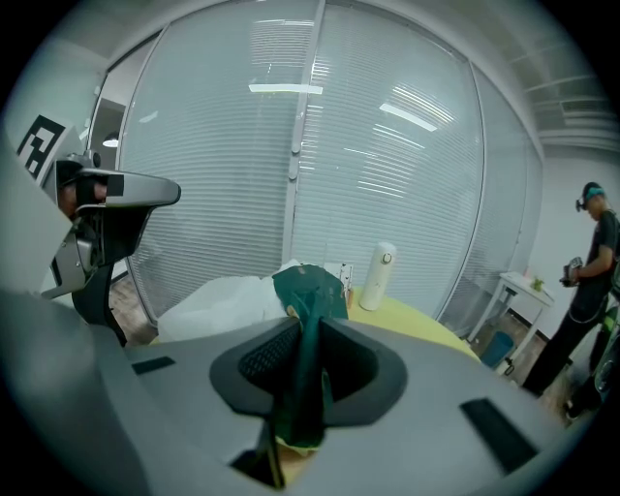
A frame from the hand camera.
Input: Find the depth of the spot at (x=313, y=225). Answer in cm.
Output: 56.4 centimetres
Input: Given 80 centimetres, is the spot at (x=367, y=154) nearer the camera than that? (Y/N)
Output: Y
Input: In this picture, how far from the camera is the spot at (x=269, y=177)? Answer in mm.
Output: 501 millimetres
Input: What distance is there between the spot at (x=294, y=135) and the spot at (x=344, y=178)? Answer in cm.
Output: 23.5 centimetres
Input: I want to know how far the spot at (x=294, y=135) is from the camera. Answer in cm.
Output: 42.5 centimetres
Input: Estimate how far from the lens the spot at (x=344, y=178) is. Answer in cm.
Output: 50.2 centimetres
